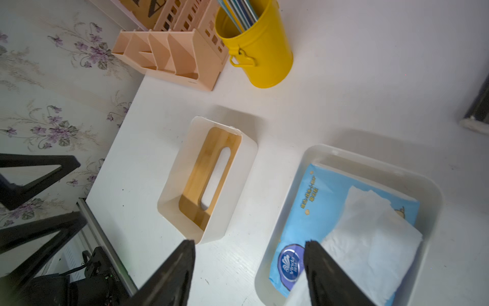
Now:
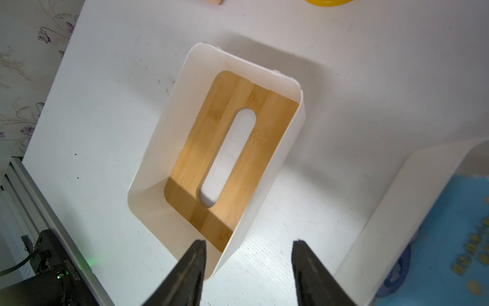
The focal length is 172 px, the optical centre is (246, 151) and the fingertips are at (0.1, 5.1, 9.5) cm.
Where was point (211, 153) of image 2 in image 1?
[206, 175]
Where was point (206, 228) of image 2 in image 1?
[203, 224]
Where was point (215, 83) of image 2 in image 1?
[208, 134]
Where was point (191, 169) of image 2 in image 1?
[195, 186]
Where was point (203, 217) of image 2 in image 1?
[202, 217]
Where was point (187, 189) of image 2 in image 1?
[192, 200]
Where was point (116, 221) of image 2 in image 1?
[147, 231]
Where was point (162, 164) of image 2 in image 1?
[177, 185]
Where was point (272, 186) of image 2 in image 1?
[241, 192]
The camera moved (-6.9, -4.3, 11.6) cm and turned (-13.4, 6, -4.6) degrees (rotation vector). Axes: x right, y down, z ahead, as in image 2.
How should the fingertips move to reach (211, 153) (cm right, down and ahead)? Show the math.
Match in image 1: (206, 175)
Lens distortion: small
Corrected for the turn = (206, 175) rotated by (13.4, -6, 4.6) degrees = (186, 131)
Shift in x = 186 - 211 = -25 px
Pixels from centre = 186 - 246 = -60 px
Depth = (focal length × move right - pixels from centre × move ahead) / shift = (172 × (-6.9) - (-60) × 11.6) / (-25) = (-1186.8 - (-696)) / (-25) = -490.8 / (-25) = 19.6 cm
Right of the camera = (x - centre x) × depth / focal length = (211 - 246) × 19.6 / 172 = -4.0 cm
Down from the camera = (y - centre y) × depth / focal length = (153 - 151) × 19.6 / 172 = 0.2 cm
From the fingertips = (right, down, depth) - fingertips = (-4.0, 0.2, 19.6) - (0.1, 5.1, 9.5) = (-4.1, -4.9, 10.1) cm
Between the fingers? no
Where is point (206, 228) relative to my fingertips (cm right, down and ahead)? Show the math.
Match in image 1: (203, 224)
Lens distortion: small
Corrected for the turn = (203, 224) rotated by (13.4, -6, 4.6) degrees = (183, 177)
Shift in y = 177 - 228 = -51 px
Pixels from centre = 177 - 151 = 26 px
Depth = (focal length × move down - pixels from centre × move ahead) / shift = (172 × (-4.3) - 26 × 11.6) / (-51) = (-739.6 - 301.6) / (-51) = -1041.2 / (-51) = 20.4 cm
Right of the camera ≈ -4.8 cm
Down from the camera ≈ 8.5 cm
From the fingertips = (right, down, depth) - fingertips = (-4.8, 8.5, 20.4) - (0.1, 5.1, 9.5) = (-4.9, 3.4, 10.9) cm
Between the fingers? no
